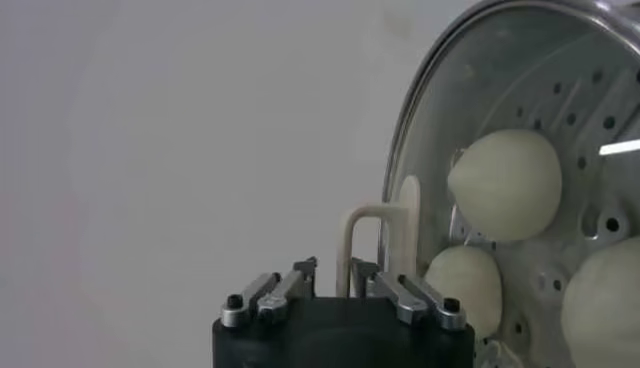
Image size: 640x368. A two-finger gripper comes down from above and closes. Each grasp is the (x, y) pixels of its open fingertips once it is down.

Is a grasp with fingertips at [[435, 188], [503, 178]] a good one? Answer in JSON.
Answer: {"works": false, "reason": "finger_hits_object"}

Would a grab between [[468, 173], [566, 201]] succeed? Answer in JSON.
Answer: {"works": true}

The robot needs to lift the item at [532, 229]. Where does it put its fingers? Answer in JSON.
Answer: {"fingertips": [[492, 249], [508, 121]]}

